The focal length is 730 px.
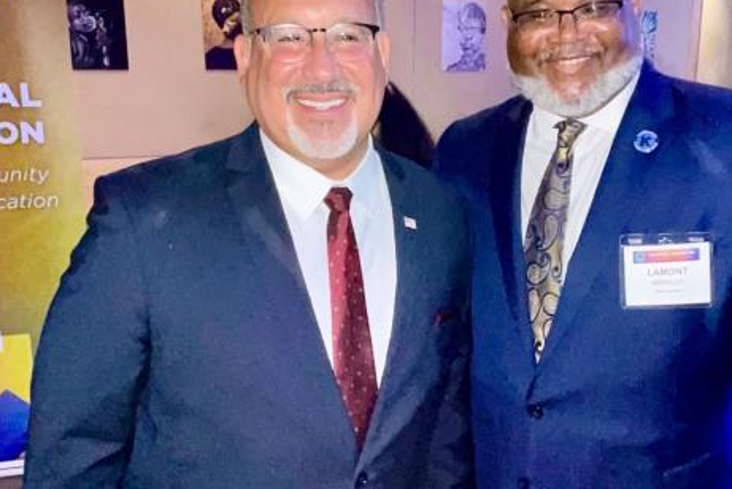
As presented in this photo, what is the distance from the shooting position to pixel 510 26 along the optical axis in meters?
1.59

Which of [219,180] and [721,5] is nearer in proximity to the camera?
[219,180]

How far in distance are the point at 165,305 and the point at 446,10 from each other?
355cm

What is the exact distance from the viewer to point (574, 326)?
4.55 feet

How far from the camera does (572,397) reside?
141 cm

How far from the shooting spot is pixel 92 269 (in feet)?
3.89

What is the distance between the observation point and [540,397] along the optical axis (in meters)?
1.42

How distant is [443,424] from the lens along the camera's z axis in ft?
4.95

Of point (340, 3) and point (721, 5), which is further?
point (721, 5)

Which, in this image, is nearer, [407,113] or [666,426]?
[666,426]

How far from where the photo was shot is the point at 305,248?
4.29 feet

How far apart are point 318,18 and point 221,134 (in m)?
2.71

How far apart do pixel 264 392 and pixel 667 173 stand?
2.81 ft

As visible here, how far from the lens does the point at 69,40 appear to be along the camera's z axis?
333cm

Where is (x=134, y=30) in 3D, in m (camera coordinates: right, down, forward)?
(-1.13, -1.04, 3.62)

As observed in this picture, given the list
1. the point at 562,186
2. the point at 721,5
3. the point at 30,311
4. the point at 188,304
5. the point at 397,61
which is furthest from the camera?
the point at 721,5

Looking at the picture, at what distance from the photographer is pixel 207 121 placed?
3.85 m

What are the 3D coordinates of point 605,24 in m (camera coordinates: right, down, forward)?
(0.50, -0.46, 1.48)

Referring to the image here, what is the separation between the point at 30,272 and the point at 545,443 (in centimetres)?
265

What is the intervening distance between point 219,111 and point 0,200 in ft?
3.72

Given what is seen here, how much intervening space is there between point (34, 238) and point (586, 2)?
2.71 metres

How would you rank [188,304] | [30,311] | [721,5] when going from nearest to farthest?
1. [188,304]
2. [30,311]
3. [721,5]

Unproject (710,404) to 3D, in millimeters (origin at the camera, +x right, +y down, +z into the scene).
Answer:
(695, 322, 1443)
